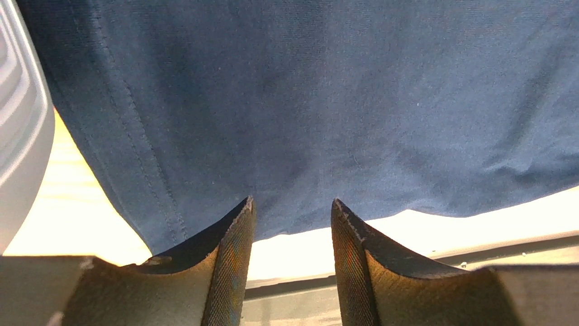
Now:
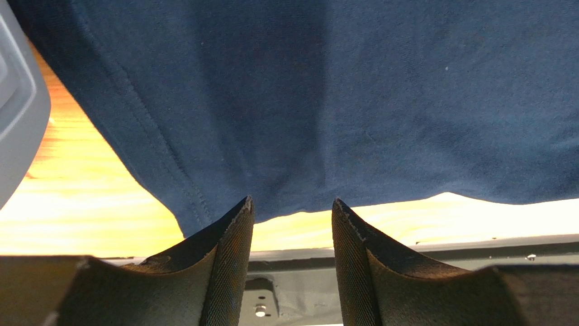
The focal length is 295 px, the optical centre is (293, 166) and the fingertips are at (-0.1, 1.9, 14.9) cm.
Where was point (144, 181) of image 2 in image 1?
[127, 207]
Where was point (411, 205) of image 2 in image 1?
[379, 222]
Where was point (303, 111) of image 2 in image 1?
[300, 136]
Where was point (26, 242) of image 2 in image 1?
out of view
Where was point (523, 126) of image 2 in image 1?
[465, 153]
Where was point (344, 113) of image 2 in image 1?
[337, 139]
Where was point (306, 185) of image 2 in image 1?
[291, 207]
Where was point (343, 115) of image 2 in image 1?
[336, 141]
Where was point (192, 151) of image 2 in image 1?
[184, 174]
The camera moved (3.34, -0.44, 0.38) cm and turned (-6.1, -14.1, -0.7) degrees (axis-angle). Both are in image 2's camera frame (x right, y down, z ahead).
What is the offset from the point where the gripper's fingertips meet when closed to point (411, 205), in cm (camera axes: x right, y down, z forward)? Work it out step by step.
Match in image 1: (379, 222)
Lens distortion: small
Without the rotation = (379, 222) rotated by (6.1, 14.1, 0.7) degrees = (463, 196)
Parallax in x = 463 - 411 = 52 px
Pixels from centre = 463 - 293 = 170 px
Depth = (focal length * move right - pixels from centre * move ahead) / parallax = (295 * 3.34 - 170 * 0.38) / 52 = (985.3 - 64.6) / 52 = 920.7 / 52 = 17.7 cm
Right of the camera = (x - centre x) * depth / focal length = (411 - 293) * 17.7 / 295 = 7.1 cm
Down from the camera = (y - centre y) * depth / focal length = (205 - 166) * 17.7 / 295 = 2.3 cm
From the fingertips = (right, down, depth) - fingertips = (7.1, 2.3, 17.7) - (-0.1, 1.9, 14.9) = (7.2, 0.4, 2.8) cm
Between the fingers? no
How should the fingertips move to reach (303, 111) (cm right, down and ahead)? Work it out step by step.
Match in image 1: (300, 136)
Lens distortion: small
Without the rotation = (300, 136) rotated by (6.1, 14.1, 0.7) degrees = (376, 102)
Parallax in x = 376 - 303 = 73 px
Pixels from centre = 376 - 293 = 83 px
Depth = (focal length * move right - pixels from centre * move ahead) / parallax = (295 * 3.34 - 83 * 0.38) / 73 = (985.3 - 31.54) / 73 = 953.76 / 73 = 13.1 cm
Right of the camera = (x - centre x) * depth / focal length = (303 - 293) * 13.1 / 295 = 0.4 cm
Down from the camera = (y - centre y) * depth / focal length = (111 - 166) * 13.1 / 295 = -2.4 cm
From the fingertips = (right, down, depth) - fingertips = (0.4, -2.4, 13.1) - (-0.1, 1.9, 14.9) = (0.5, -4.3, -1.8) cm
Between the fingers? no
